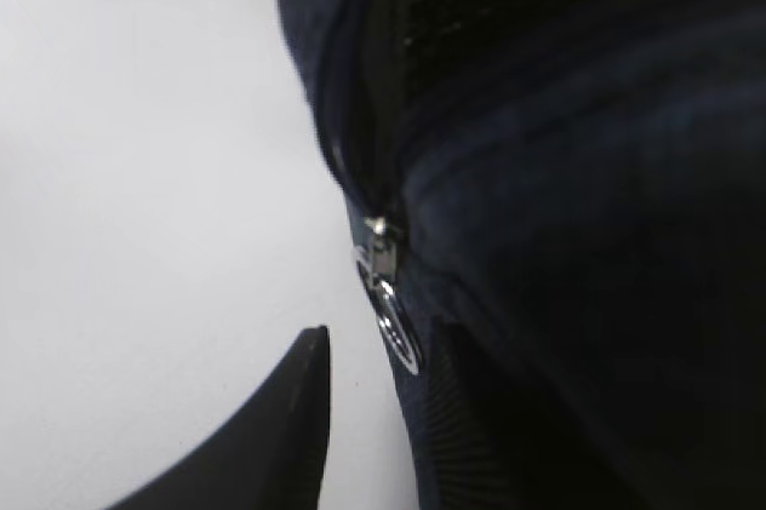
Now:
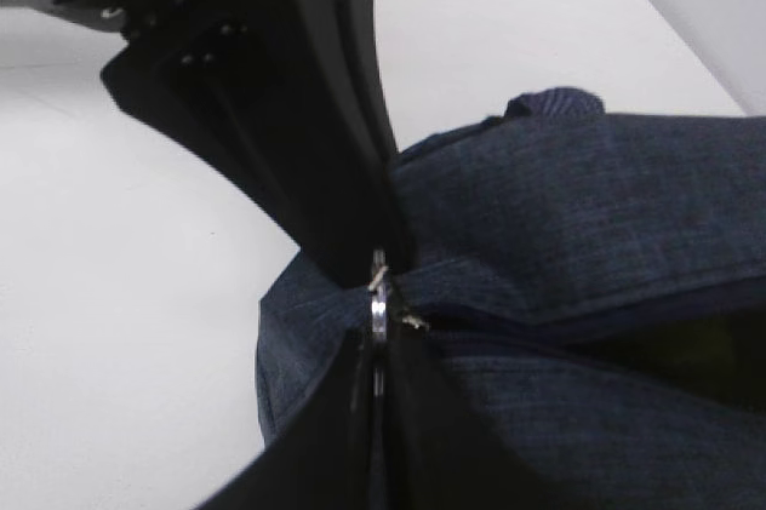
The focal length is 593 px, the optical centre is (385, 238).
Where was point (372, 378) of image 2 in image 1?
on the gripper
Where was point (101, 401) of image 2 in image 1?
[159, 256]
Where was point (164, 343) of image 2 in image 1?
[233, 181]
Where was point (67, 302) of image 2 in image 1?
[112, 139]
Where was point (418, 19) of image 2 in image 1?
out of view
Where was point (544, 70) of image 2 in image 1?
out of view
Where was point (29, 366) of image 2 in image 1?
[70, 218]
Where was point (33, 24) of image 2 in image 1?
out of view
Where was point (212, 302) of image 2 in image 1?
[292, 125]
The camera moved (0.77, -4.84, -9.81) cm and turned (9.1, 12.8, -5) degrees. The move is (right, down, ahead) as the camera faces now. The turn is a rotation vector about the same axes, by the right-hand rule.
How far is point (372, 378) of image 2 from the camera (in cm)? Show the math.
In image 1: it moves with the camera, so can't triangulate
Depth by eye ≈ 9.7 cm
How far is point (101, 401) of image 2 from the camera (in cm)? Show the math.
In image 1: (159, 256)
Lens distortion: small
Corrected for the turn = (159, 256) rotated by (-9.1, -12.8, 5) degrees = (-21, 331)
Shift in x = -21 - 101 = -122 px
Pixels from centre = -21 - 385 = -406 px
Depth = (focal length × move right - pixels from centre × move ahead) / shift = (593 × 0.77 - (-406) × (-9.81)) / (-122) = (456.61 - 3982.86) / (-122) = -3526.25 / (-122) = 28.9 cm
